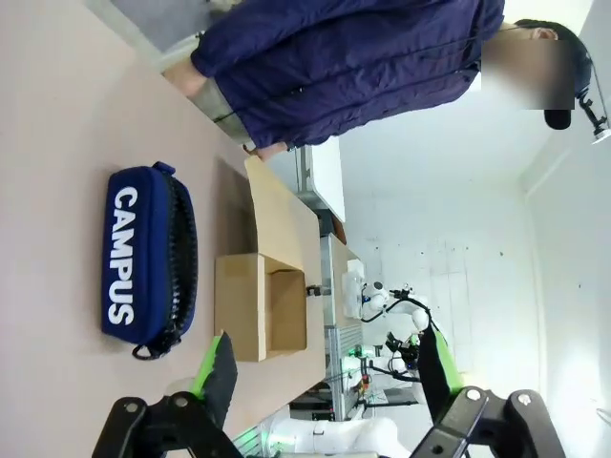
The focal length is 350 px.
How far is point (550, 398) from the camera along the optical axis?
8.419ft

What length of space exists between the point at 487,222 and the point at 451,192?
0.50 meters

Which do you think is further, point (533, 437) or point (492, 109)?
point (492, 109)

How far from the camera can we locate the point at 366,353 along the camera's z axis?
8.614 feet

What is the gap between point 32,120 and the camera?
0.873 feet

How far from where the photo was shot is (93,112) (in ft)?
1.16

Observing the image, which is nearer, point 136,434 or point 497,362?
point 136,434

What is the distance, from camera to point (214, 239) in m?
0.61

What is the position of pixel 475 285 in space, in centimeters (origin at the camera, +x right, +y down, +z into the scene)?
(173.5, 52.7, 321.9)

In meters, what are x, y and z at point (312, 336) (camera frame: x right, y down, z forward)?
(0.021, 0.329, 1.079)

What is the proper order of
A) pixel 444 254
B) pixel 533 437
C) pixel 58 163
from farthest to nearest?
pixel 444 254 → pixel 58 163 → pixel 533 437

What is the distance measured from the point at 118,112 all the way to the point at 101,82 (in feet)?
0.16

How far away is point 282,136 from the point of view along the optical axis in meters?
0.77

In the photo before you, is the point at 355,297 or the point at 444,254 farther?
the point at 444,254

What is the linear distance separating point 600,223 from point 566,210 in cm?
53.7

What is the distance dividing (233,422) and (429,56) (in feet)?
2.65

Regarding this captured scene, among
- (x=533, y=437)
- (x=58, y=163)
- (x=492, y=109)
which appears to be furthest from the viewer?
(x=492, y=109)

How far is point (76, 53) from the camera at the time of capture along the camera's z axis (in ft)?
1.04

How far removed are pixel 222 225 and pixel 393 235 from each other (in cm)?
308.4

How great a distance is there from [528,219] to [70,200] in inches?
149.91

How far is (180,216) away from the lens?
0.37 metres

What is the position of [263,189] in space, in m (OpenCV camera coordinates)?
(-0.084, -0.089, 0.681)

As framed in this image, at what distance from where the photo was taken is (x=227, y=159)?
2.237ft
